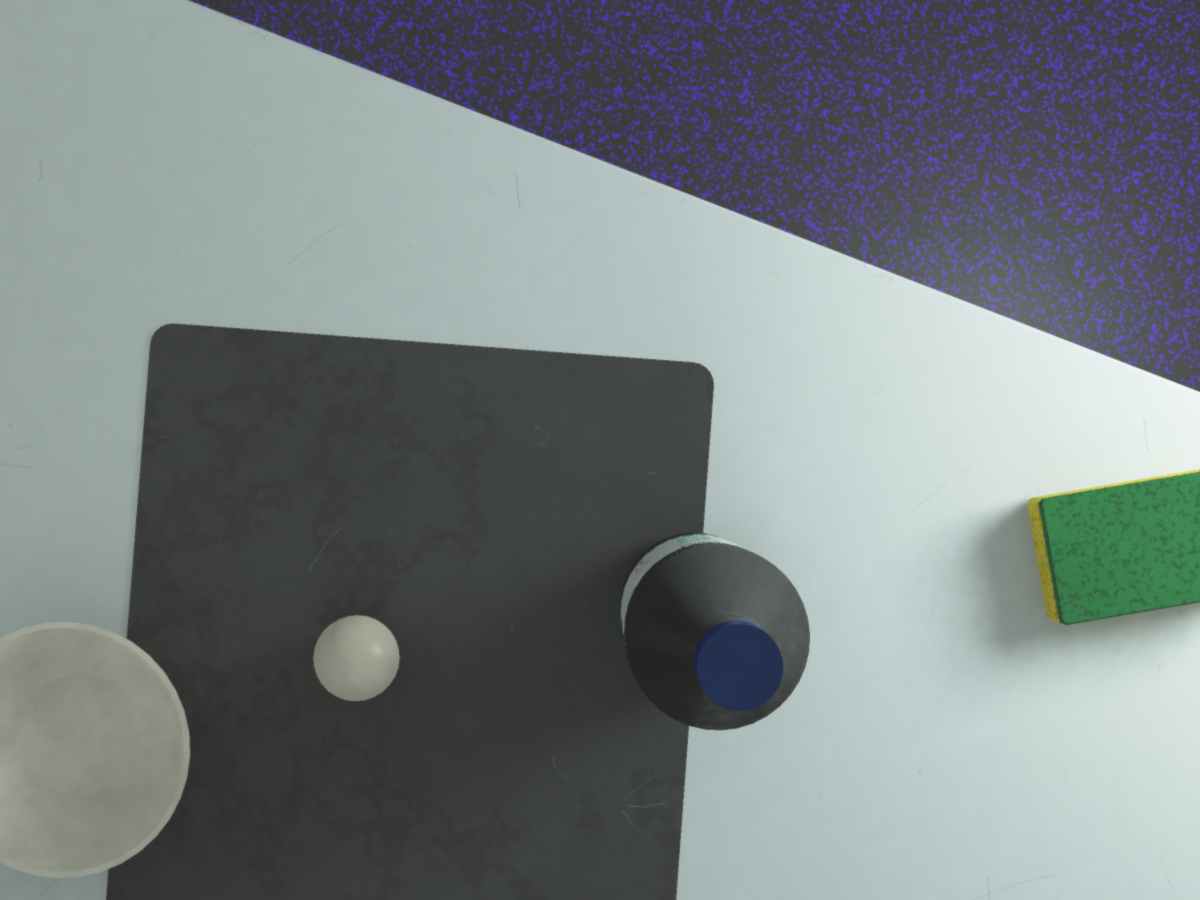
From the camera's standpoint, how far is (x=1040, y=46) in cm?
168.0

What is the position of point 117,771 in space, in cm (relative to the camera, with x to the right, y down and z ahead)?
(-24.8, 16.5, 90.5)

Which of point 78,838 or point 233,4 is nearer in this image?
point 78,838

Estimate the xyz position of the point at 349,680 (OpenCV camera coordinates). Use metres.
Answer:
(-0.124, 0.114, 0.869)

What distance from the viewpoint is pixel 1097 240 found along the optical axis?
167.6 cm

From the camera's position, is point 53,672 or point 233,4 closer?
point 53,672

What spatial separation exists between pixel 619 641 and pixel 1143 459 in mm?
287

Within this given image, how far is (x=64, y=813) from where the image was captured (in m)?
0.901

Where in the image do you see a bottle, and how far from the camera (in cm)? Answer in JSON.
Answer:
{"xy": [713, 631], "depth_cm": 61.4}

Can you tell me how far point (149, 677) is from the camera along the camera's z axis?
2.915 ft

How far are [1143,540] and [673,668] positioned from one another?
12.38 inches

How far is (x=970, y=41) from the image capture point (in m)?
1.680

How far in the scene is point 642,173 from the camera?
167.8 centimetres

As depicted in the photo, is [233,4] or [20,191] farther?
[233,4]

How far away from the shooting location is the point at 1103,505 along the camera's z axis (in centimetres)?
88.2

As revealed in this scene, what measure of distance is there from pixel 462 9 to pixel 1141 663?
1021mm

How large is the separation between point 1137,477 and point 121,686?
53.5 centimetres

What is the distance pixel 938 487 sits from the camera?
91.2 cm
